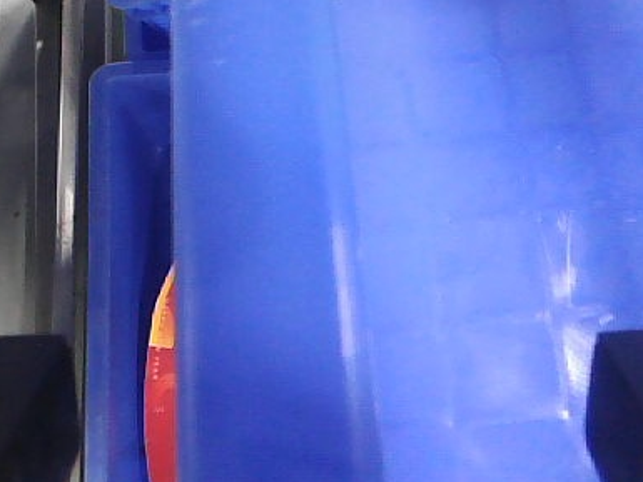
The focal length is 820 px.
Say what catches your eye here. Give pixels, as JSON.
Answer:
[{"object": "smaller blue plastic container", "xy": [127, 286]}]

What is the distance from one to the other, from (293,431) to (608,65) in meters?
0.23

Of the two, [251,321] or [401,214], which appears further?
[401,214]

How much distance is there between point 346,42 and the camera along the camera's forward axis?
0.29 m

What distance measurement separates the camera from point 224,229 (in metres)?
0.11

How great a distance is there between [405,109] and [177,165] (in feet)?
0.60

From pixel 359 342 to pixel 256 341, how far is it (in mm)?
12

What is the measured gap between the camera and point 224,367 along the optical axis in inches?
3.98

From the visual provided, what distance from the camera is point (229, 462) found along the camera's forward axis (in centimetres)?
9.8

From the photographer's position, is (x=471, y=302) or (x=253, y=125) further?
(x=471, y=302)

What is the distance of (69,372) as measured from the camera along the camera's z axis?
4.34 inches

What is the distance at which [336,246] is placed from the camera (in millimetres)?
105

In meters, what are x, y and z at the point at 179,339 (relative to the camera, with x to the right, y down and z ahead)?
(-0.017, 0.012, 0.104)

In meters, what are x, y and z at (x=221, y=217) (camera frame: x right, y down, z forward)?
(-0.013, -0.003, 0.107)

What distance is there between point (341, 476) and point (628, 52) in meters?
0.24

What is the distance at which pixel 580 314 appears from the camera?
269mm

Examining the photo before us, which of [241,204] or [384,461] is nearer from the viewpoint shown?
[241,204]

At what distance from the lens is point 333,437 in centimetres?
9.9
